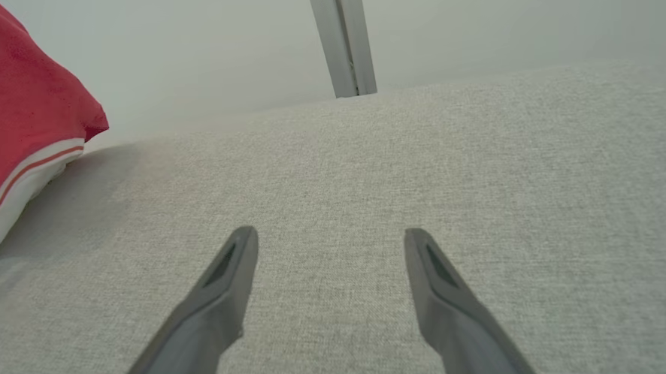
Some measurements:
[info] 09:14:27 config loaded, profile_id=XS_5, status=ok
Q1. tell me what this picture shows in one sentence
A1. an open gripper faces a plain light grey textured surface, with some red and white fabric at the left and a grey metal-looking upright at the back.

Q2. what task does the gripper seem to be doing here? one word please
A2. unclear

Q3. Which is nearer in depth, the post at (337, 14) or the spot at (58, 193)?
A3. the spot at (58, 193)

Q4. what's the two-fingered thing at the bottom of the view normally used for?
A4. it's used for gripping and picking things up.

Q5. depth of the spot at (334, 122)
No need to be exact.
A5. 0.31 metres

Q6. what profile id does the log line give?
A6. XS_5

